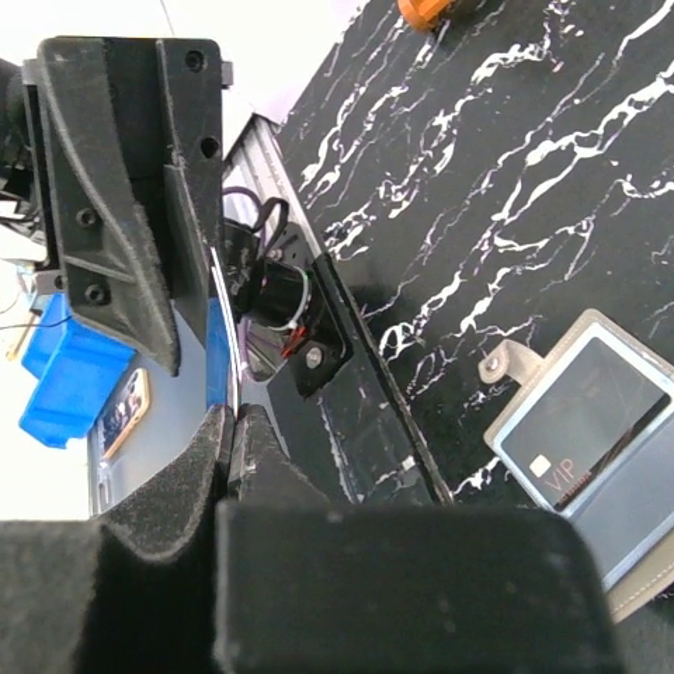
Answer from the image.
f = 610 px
The real width of the dark card at [579, 420] is roughly 4.9 centimetres.
The camera is separated from the dark card at [579, 420] by 32.9 centimetres.
The real-world length of the dark card at [579, 420] comes to approximately 8.2 centimetres.
Measured from the camera, the grey-blue card at [662, 469] is 27.3 centimetres away.
